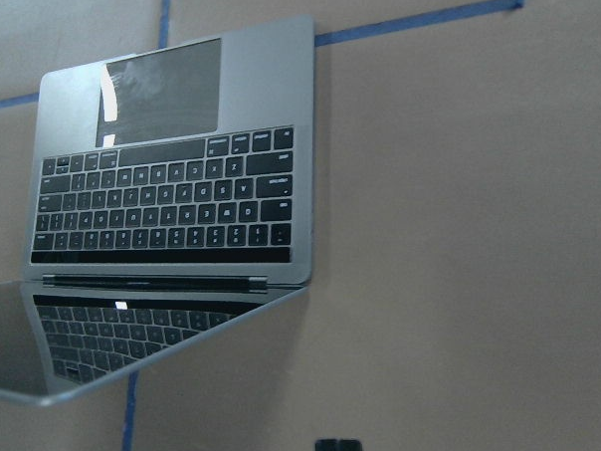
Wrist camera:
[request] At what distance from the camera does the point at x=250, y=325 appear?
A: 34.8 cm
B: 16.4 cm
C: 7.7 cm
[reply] A
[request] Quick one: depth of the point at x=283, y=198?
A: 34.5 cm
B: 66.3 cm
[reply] A
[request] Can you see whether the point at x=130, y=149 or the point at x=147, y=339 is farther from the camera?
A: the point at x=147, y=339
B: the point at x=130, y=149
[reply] B
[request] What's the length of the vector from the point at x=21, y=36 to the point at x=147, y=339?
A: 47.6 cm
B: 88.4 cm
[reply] A
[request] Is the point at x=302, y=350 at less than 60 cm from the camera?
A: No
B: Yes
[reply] B
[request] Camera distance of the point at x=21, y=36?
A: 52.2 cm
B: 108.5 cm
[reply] A
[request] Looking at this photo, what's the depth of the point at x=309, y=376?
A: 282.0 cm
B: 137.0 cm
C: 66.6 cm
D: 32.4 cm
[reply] D
